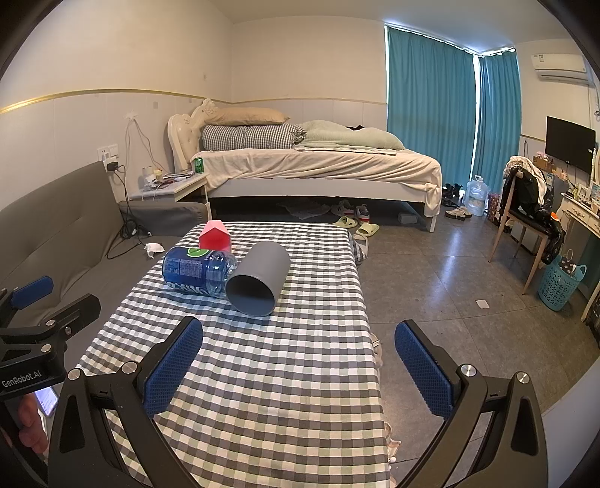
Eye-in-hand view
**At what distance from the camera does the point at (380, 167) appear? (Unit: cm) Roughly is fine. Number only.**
152

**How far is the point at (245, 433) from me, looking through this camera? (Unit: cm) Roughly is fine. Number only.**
16

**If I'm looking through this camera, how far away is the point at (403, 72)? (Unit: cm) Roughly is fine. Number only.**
224

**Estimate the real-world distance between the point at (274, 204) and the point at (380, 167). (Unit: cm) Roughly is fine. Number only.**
106

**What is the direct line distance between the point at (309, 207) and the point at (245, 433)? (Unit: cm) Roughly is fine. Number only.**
199

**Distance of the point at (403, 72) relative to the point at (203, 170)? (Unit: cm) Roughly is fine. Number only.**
293

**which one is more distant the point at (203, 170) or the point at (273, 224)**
point at (203, 170)

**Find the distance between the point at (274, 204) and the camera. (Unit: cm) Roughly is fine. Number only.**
216

